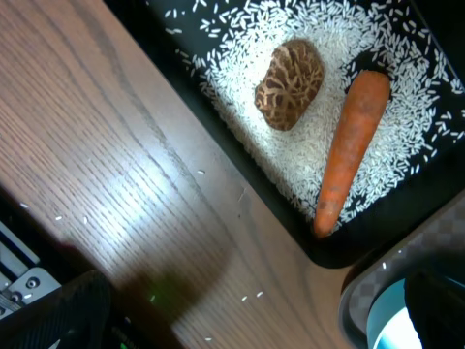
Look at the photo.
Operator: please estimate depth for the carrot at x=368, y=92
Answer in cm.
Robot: 21.6
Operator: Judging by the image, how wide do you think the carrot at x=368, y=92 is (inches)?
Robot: 0.9
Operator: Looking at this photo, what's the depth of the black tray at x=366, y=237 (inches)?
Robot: 9.9
